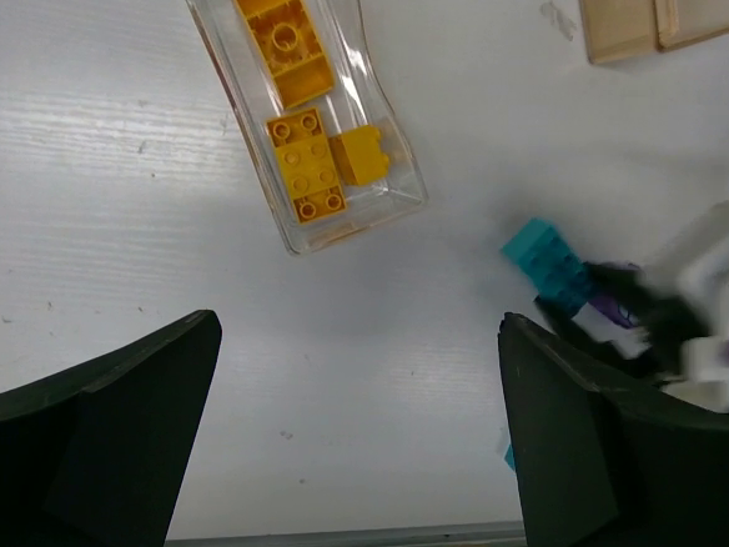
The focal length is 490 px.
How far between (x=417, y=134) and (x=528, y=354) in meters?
0.232

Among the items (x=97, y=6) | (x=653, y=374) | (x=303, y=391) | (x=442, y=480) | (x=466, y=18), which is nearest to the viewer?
(x=653, y=374)

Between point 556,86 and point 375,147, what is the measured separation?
0.144 m

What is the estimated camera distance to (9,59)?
10.39 inches

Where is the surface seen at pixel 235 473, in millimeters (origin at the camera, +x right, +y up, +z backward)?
(-91, -142, -347)

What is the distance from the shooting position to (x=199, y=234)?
30.5cm

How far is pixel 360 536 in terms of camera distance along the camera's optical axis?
38.0 cm

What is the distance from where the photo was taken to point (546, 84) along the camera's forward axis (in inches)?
12.86

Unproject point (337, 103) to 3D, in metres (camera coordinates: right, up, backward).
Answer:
(-0.017, 0.105, -0.302)

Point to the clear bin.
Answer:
[351,53]

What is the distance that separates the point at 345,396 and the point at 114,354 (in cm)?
25.6

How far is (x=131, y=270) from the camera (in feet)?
0.989

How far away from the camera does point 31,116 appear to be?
0.893 ft

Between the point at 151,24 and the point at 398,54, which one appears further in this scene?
the point at 398,54

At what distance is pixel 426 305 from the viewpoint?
34.6 centimetres

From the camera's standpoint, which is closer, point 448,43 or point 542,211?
point 448,43

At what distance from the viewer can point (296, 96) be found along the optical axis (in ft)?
0.887

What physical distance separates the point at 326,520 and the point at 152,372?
0.309 metres
